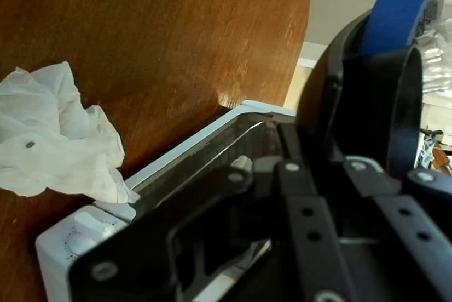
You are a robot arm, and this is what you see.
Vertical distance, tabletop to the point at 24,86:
0.025 m.
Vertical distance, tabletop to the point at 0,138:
0.033 m.
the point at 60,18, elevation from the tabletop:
0.000 m.
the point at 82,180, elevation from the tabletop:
0.044 m.
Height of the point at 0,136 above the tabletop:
0.032 m.
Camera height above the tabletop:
0.299 m.
